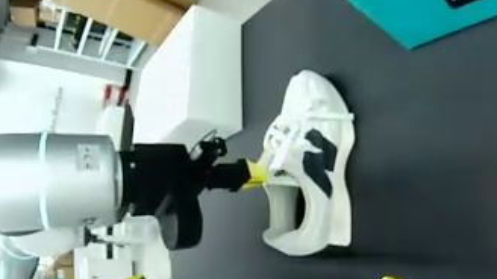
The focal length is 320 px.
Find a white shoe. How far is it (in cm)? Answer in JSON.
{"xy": [309, 141], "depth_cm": 44.3}
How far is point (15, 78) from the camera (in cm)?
372.1
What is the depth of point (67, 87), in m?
4.322
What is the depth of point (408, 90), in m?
0.403
